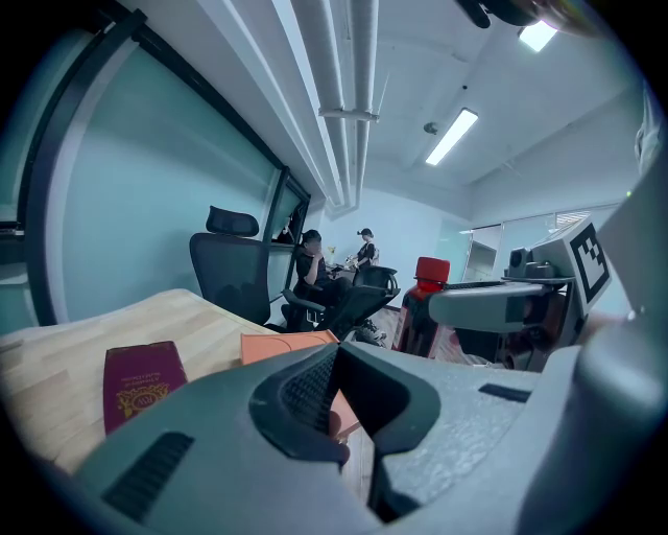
**i need the depth for the orange box @ (281, 344)
[A] 34.3 centimeters
[B] 63.9 centimeters**
A

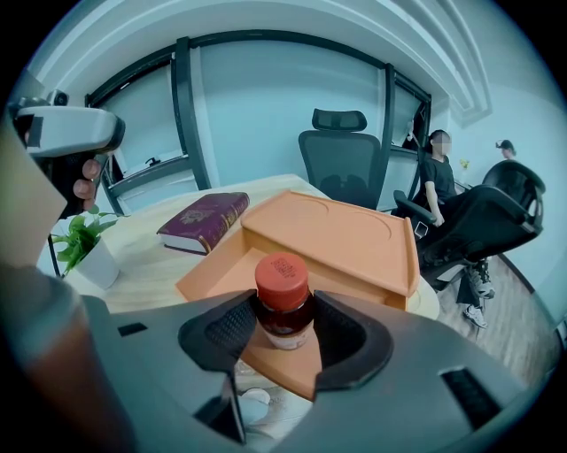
**i need the depth for pixel (213, 229)
[A] 13.6 centimeters
[B] 26.2 centimeters
[C] 7.0 centimeters
[D] 50.5 centimeters**
B

